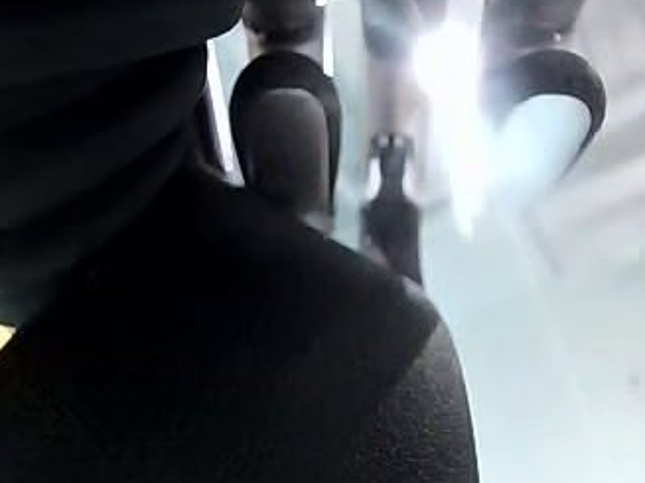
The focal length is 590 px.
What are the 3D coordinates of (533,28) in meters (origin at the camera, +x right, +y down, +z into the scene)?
(0.040, -0.040, 0.112)

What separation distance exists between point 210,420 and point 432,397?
0.03 metres

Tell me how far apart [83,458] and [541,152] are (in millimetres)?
98

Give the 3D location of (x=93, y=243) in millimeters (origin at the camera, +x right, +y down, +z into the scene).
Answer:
(-30, 0, 79)

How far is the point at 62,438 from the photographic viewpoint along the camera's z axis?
63mm

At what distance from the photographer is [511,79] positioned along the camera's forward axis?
0.12m

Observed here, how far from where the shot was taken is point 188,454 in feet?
0.20

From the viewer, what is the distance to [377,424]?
2.54 inches

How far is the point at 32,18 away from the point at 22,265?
36mm

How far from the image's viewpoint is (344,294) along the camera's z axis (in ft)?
0.29

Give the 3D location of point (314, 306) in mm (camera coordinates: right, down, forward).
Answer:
(-1, 9, 83)

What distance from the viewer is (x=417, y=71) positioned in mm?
118

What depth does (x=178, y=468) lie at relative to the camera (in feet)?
0.20

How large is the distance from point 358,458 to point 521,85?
0.09 m

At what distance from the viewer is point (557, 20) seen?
0.11 m

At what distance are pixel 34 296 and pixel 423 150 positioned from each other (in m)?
0.10

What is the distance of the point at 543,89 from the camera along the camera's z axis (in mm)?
113
